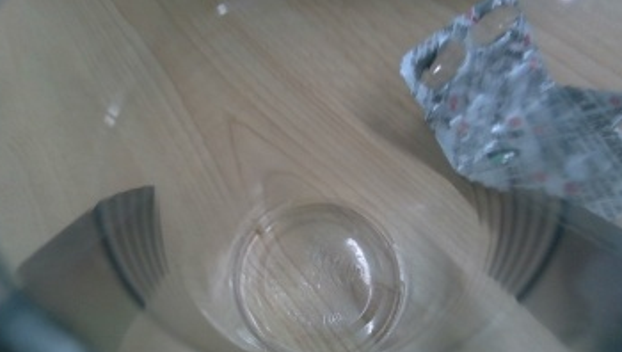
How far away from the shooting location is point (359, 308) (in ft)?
0.371

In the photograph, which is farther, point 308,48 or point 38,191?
point 308,48

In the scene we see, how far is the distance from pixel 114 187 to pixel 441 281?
11.5 centimetres

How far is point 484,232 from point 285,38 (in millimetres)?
113

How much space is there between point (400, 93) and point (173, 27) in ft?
0.357

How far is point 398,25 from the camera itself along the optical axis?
173mm

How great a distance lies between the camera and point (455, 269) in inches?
4.66

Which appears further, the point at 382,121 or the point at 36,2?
the point at 36,2

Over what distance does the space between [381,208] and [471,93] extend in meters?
0.050

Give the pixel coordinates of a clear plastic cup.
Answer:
(317, 271)

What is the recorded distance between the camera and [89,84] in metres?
0.161

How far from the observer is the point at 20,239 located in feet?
0.395

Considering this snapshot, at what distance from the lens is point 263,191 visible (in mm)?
133

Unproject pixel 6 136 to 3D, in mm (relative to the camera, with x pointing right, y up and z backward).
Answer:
(-123, 16, -148)

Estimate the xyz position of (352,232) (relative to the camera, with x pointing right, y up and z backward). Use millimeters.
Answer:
(13, -18, -125)

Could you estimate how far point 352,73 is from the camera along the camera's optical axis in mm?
160

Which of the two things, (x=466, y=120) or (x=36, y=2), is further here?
(x=36, y=2)

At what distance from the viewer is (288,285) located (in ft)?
0.383

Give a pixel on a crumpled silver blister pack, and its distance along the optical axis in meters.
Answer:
(528, 118), 0.139 meters
